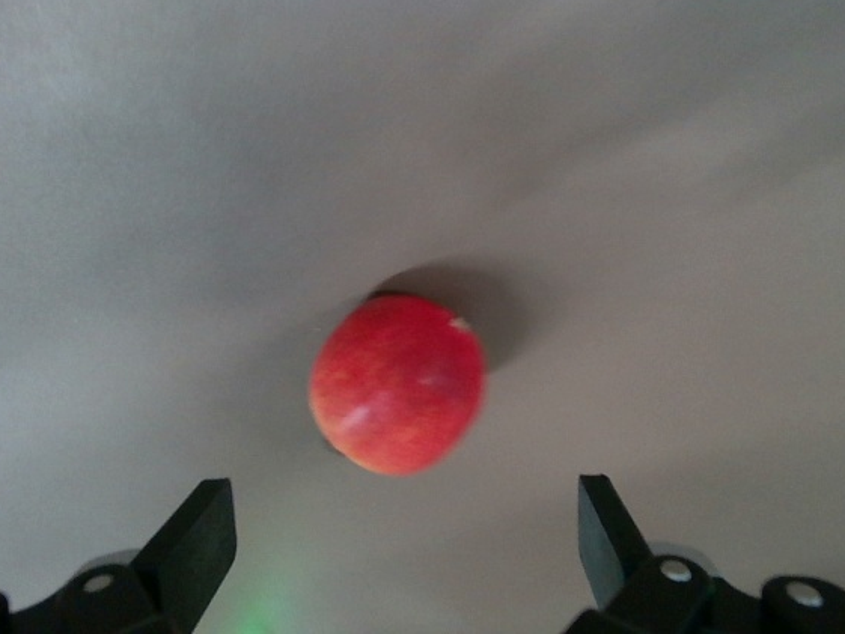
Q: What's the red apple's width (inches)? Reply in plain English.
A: The red apple measures 2.8 inches across.
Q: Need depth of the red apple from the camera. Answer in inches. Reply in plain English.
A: In camera coordinates, the red apple has a depth of 9.3 inches.
